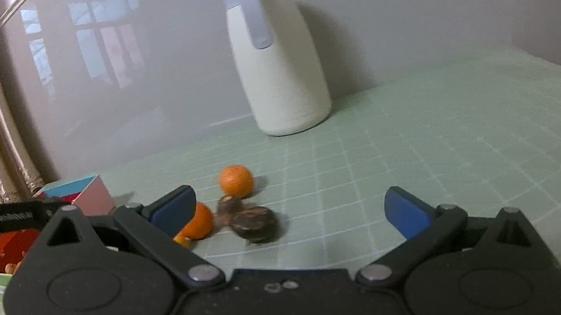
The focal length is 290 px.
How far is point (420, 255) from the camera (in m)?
0.062
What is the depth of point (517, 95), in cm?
31.0
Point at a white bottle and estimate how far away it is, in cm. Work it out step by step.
Location: (279, 69)
Endpoints: (234, 59), (309, 33)
Size in the image = √((309 - 234)² + (59 - 33)²) = 79 px
Physical size ≈ 11.8 cm
Depth = focal length × physical size / size in the image = 290 × 11.8 / 79 = 43.3 cm
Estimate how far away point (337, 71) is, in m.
0.526
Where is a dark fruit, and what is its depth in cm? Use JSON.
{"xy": [253, 224], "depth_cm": 22.6}
